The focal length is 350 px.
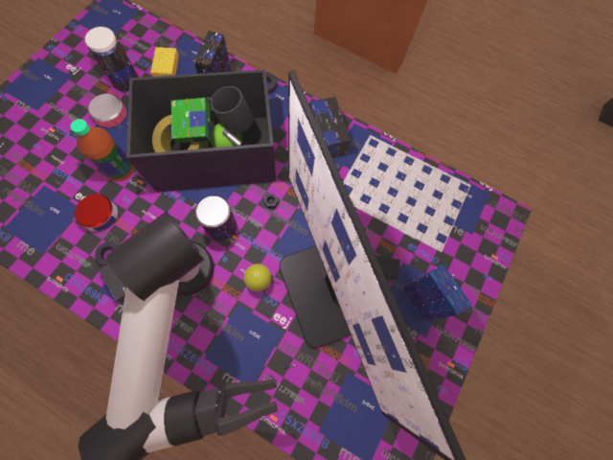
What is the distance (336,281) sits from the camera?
2.069 ft

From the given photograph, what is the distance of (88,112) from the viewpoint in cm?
90.1

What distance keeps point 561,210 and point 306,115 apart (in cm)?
207.7

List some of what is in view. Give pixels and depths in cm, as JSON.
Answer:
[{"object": "sponge", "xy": [165, 61], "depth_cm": 95.8}, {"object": "can", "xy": [215, 218], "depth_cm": 74.6}, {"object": "jar", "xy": [110, 57], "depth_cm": 85.1}]

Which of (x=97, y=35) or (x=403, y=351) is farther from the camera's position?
(x=97, y=35)

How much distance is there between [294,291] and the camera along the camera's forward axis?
80.4 cm

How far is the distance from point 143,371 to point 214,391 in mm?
123

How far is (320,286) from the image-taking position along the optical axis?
81.1 cm

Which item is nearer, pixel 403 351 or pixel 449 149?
pixel 403 351

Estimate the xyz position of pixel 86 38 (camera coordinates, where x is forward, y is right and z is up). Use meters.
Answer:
(0.829, -0.521, 0.453)

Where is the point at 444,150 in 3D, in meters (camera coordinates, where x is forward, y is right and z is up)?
(2.049, 0.810, 0.463)

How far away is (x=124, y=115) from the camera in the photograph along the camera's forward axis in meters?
0.929

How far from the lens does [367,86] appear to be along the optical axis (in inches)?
85.29

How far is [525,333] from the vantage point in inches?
68.59

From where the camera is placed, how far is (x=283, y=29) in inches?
89.66

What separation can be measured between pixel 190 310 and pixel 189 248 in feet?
1.111

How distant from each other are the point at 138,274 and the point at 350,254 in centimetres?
29.1

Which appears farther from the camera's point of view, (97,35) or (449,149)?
(449,149)
